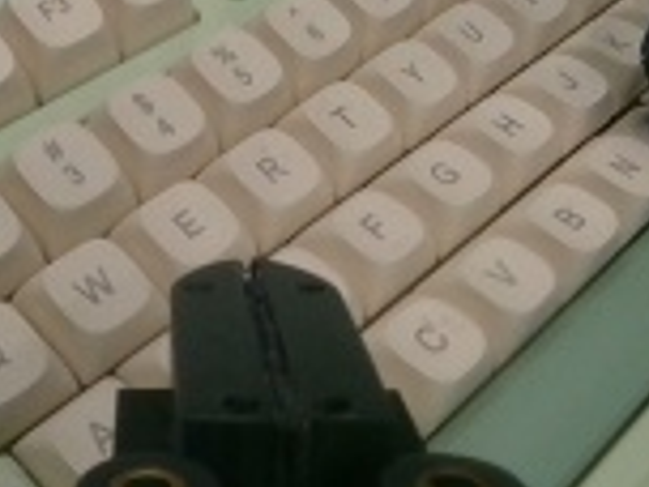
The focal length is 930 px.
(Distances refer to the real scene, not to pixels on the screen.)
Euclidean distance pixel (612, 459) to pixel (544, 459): 0.013 m
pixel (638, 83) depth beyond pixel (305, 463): 0.118 m
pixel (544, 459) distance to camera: 0.136 m
